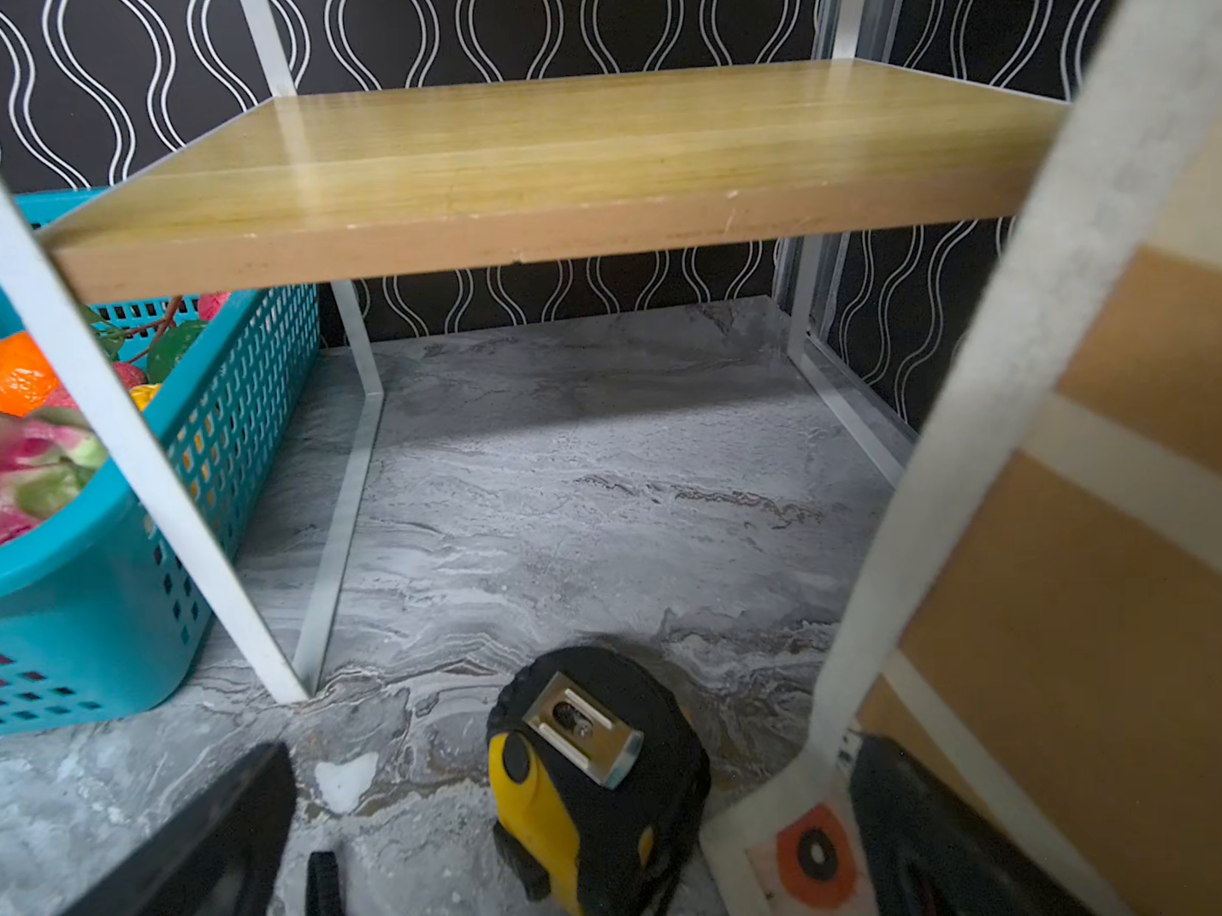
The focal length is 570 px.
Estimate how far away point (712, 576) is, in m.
0.255
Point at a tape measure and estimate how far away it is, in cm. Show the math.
Pixel: (584, 793)
Endpoints: (497, 812), (704, 806)
Apparent size = √((704 - 497)² + (812 - 806)²) = 207 px
Real size ≈ 6.1 cm
Depth = focal length · real size / apparent size = 570 · 6.1 / 207 = 16.8 cm
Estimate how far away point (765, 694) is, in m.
0.212
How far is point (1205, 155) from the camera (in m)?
0.062
